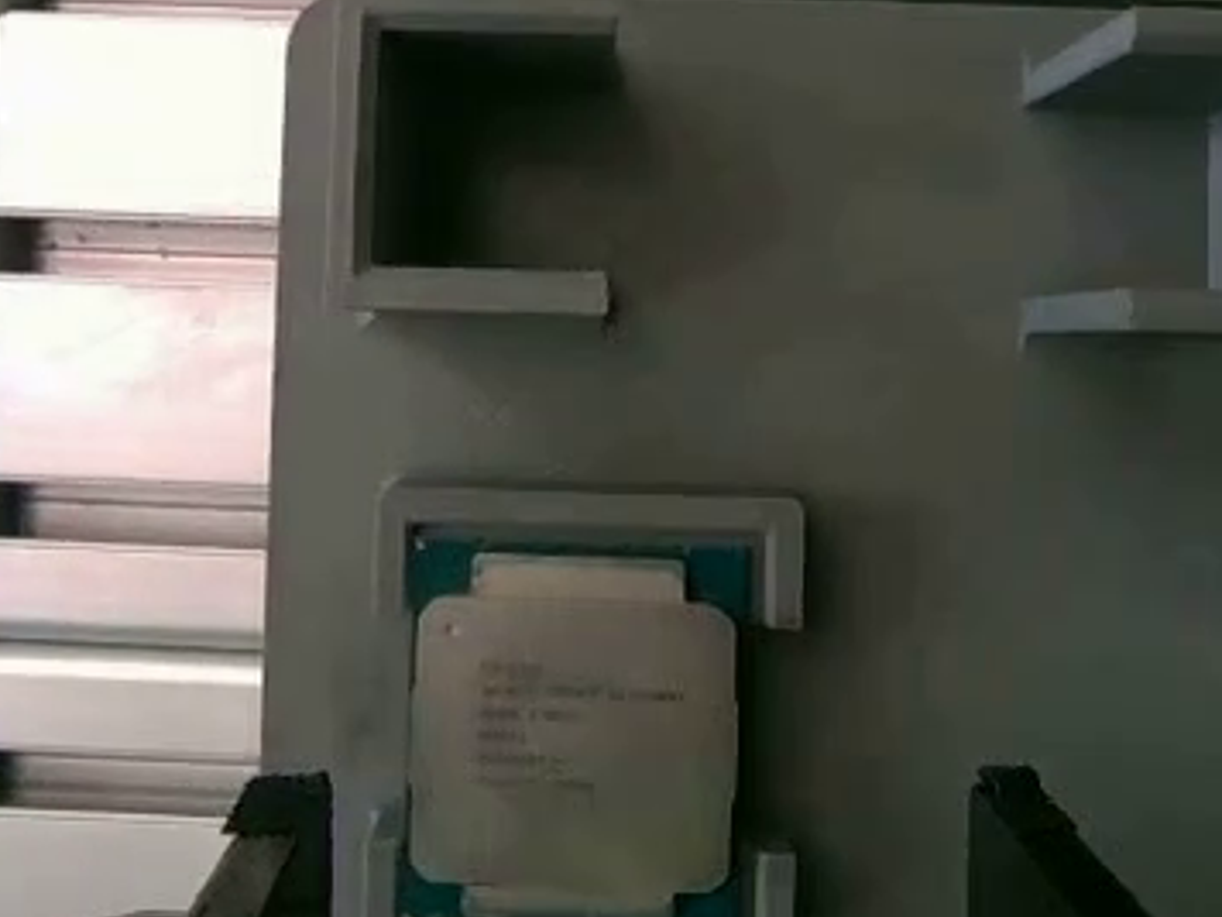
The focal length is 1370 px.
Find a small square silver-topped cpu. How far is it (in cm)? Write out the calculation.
Pixel: (578, 750)
Edge pixels: (414, 736), (736, 746)
Apparent size = √((736 − 414)² + (746 − 736)²) = 322 px
Actual size ≈ 4.3 cm
Depth = focal length × actual size ÷ apparent size = 1370 × 4.3 ÷ 322 = 18.3 cm
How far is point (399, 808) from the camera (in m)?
0.192
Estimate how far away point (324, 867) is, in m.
0.137
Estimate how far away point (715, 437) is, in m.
0.196
